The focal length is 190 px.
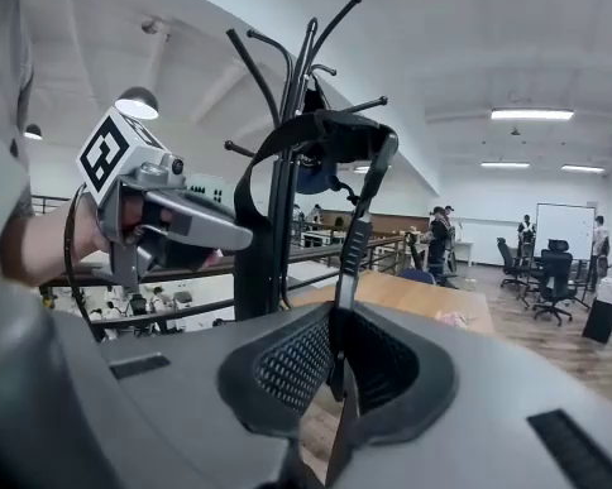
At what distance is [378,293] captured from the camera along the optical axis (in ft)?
3.740

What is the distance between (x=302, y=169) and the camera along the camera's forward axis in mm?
444

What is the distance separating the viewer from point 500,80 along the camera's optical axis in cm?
118.3

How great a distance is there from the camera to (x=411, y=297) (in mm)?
1081

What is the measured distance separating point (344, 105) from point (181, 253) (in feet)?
5.140

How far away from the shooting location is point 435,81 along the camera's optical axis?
1.770 meters

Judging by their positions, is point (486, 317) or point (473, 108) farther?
point (473, 108)

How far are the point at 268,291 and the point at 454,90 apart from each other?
3647 millimetres

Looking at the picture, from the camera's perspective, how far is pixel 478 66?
1181mm

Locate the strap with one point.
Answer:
[350, 233]

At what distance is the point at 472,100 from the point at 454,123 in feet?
2.534

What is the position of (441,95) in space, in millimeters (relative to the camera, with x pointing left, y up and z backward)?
(-2126, 2383, -1989)

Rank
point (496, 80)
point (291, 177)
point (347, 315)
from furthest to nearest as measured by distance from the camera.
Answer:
point (496, 80) > point (291, 177) > point (347, 315)

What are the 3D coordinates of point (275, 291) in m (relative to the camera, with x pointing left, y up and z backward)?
(0.062, -0.093, -0.388)

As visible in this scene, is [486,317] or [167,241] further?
[486,317]

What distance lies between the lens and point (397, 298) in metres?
1.061

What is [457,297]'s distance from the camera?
1039mm

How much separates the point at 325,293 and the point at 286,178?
88.7 centimetres

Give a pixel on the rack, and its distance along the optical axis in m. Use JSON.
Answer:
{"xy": [278, 228], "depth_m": 0.365}
